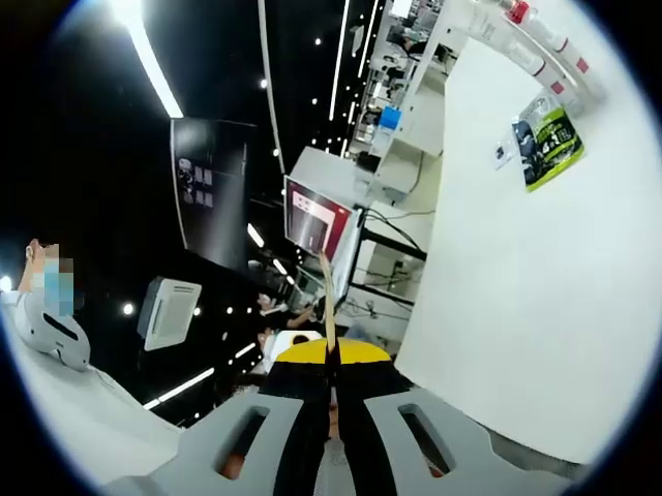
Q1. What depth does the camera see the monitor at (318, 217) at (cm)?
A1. 68.4 centimeters

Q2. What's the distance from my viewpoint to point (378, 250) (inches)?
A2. 81.9 inches

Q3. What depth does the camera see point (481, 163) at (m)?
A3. 0.356 meters

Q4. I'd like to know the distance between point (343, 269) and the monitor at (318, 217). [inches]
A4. 8.5 inches

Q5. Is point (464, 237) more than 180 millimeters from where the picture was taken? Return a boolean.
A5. True

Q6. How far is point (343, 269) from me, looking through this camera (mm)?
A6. 545 millimeters

